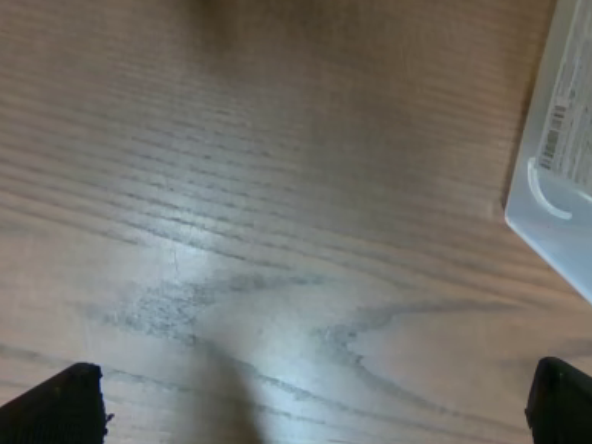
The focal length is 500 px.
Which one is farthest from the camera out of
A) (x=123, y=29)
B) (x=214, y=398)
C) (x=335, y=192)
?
(x=214, y=398)

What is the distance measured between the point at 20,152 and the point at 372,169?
15.7 cm

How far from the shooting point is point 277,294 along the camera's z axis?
0.249 m

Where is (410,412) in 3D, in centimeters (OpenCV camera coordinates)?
(6.5, 10.7, 28.0)

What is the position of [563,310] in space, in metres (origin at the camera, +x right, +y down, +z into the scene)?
(0.145, 0.048, 0.266)

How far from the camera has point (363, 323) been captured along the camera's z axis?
0.259 meters

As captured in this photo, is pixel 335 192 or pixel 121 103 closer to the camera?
pixel 121 103

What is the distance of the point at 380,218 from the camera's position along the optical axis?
0.240 metres

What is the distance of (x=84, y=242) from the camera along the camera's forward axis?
233mm

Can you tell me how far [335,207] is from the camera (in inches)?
9.33

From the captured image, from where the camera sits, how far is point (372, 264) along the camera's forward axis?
0.248 metres

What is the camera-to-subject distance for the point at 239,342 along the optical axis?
25.7 cm

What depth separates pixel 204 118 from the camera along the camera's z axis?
0.717ft

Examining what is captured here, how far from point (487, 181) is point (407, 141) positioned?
0.046m

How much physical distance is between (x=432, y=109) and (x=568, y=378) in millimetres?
164

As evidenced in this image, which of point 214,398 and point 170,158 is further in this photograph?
point 214,398

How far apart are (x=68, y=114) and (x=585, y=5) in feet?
0.712

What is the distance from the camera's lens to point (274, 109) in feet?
0.721

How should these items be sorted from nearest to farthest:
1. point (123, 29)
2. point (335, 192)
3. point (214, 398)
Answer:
point (123, 29), point (335, 192), point (214, 398)

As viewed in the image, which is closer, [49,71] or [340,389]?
[49,71]

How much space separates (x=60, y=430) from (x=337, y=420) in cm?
21.9

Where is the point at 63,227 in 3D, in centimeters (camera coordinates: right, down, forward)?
(-10.7, 0.2, 23.0)

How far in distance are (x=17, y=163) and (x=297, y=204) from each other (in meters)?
0.125
